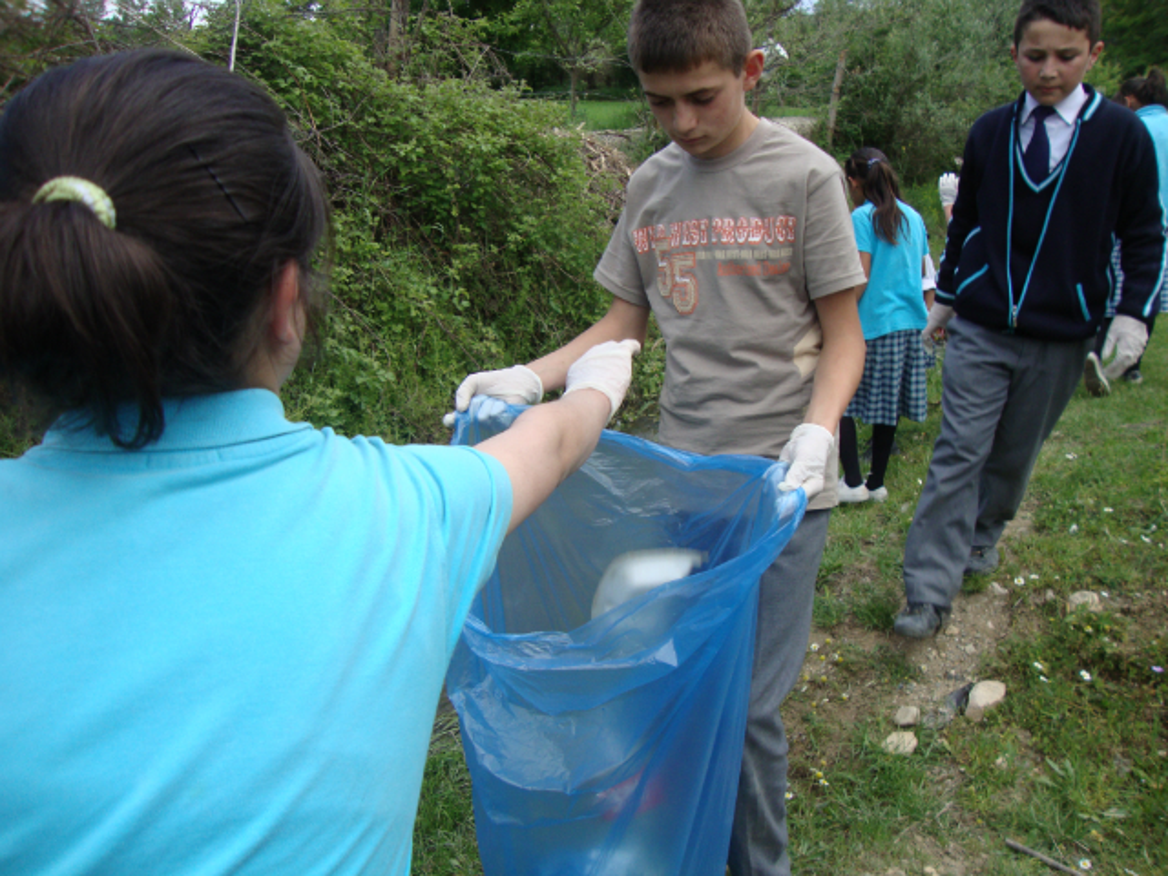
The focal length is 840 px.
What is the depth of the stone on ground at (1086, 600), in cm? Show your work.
Edges: (1066, 604), (1101, 604)
Actual size ≈ 11.4 cm
Size in the image = 1101 - 1066 = 35 px
Distance = focal length * actual size / size in the image = 840 * 11.4 / 35 = 273.6 cm
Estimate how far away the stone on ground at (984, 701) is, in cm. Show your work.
Edges: (965, 716), (1003, 682)
Actual size ≈ 14.7 cm
Size in the image = sqrt((1003 - 965)^2 + (716 - 682)^2) = 51 px
Distance = focal length * actual size / size in the image = 840 * 14.7 / 51 = 242.1 cm
